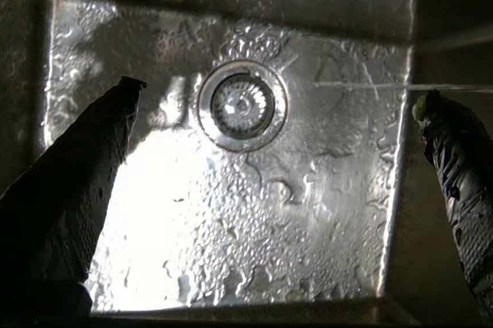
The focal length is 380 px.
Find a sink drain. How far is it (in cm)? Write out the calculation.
Position in the image: (242, 103)
Endpoints: (242, 61), (242, 151)
Apparent size = 151 - 61 = 90 px
Physical size ≈ 11.3 cm
Distance from the camera = focal length * physical size / apparent size = 380 * 11.3 / 90 = 47.7 cm
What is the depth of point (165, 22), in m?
0.433
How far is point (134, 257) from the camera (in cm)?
46.3
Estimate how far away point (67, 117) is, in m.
0.424
